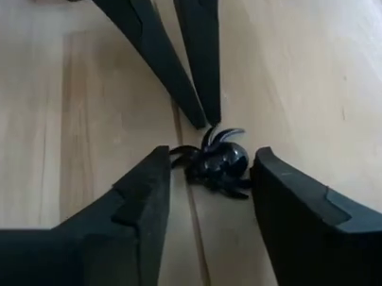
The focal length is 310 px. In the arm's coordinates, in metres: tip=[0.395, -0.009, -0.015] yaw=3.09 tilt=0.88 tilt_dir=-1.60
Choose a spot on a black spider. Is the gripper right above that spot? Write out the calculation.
Black spider: at (217, 163)
Where the gripper would land: (215, 167)
Offset right in the image ≈ 0.000 m
Offset up in the image ≈ -0.001 m
Image right, in the arm's axes = (cos(yaw), sin(yaw)) = (cos(3.09), sin(3.09)) = (-0.999, 0.052)
Image up, in the arm's axes = (-sin(yaw), cos(yaw)) = (-0.052, -0.999)
Move = offset right * image right + offset up * image up = 0.000 * (-0.999, 0.052) + (-0.001) * (-0.052, -0.999) = (0.000, 0.001) m
Target = tip + move = (0.395, -0.009) + (0.000, 0.001) = (0.395, -0.008) m
Distance to move = sqrt(0.000^2 + 0.001^2) = 0.001 m
Lined up (within 0.02 m)? 0.001 < 0.02, so yes
